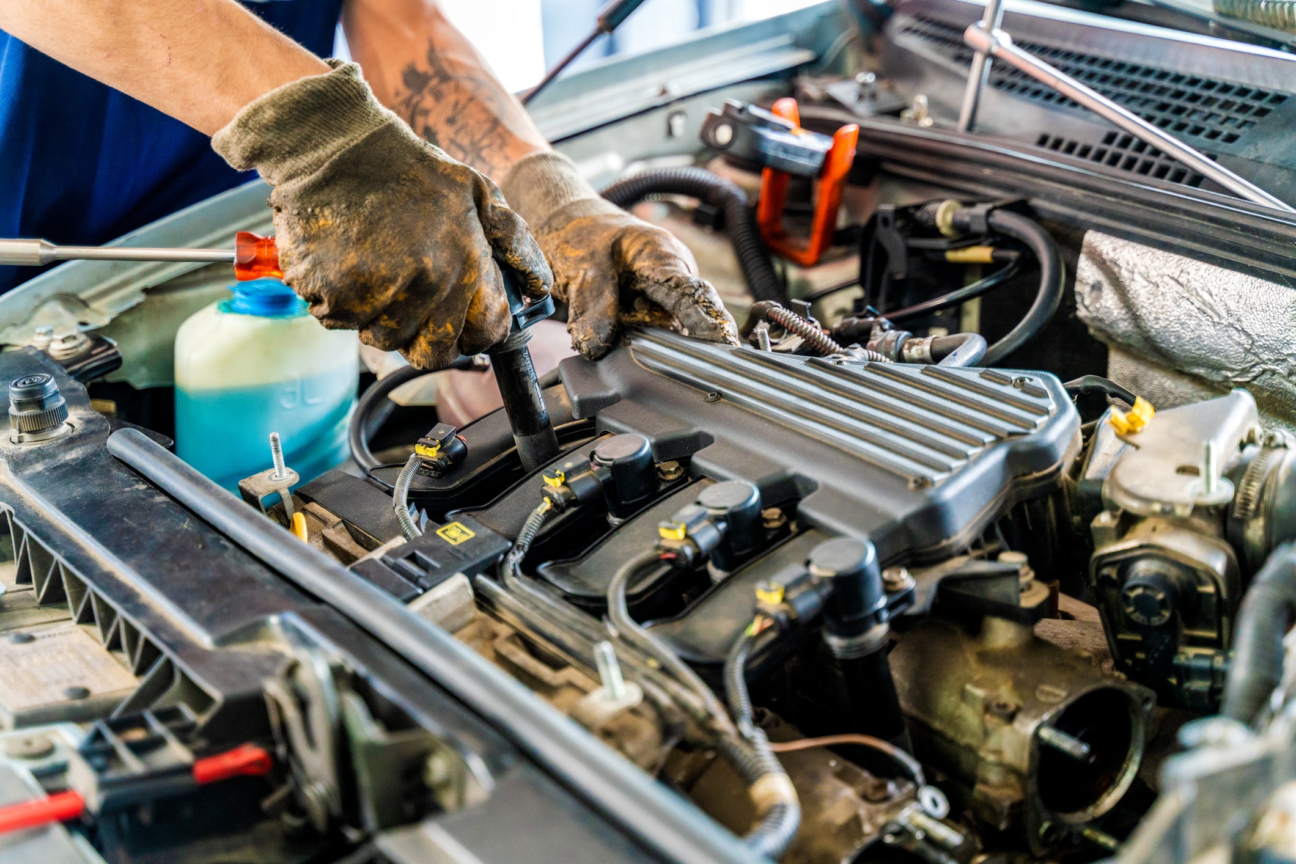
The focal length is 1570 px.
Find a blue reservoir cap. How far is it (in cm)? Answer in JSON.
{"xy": [263, 299], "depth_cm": 128.0}
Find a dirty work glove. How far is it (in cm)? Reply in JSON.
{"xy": [382, 222], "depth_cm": 102.4}
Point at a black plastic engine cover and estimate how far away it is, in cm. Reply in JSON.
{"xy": [840, 431], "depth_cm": 97.3}
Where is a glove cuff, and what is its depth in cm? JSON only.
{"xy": [302, 124], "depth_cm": 103.8}
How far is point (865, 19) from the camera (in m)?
1.707
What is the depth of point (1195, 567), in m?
0.892
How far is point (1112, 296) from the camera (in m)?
1.276
